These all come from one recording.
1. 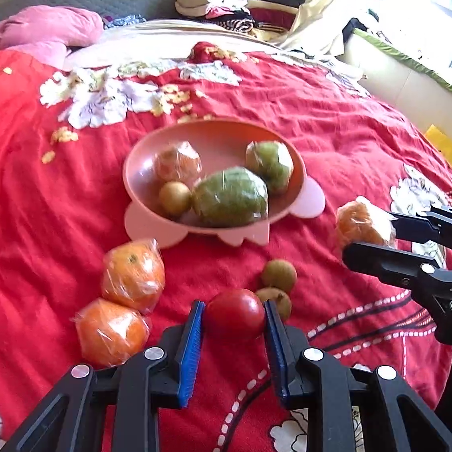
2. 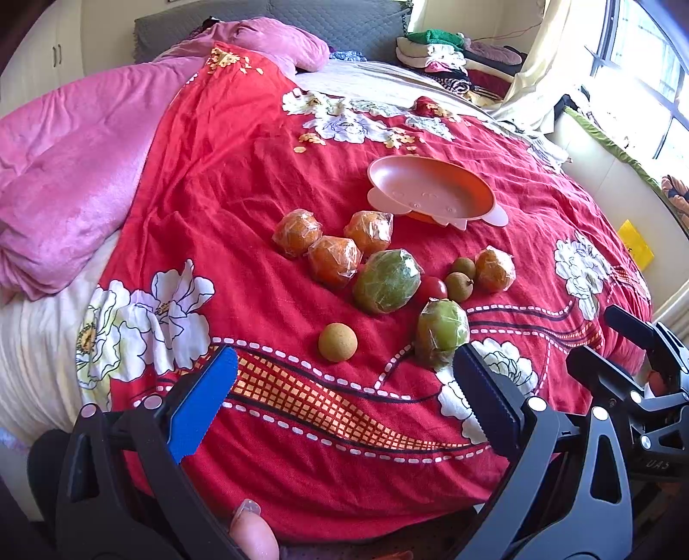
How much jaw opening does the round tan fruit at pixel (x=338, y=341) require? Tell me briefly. In reality, the round tan fruit at pixel (x=338, y=341) is 2.6 centimetres wide.
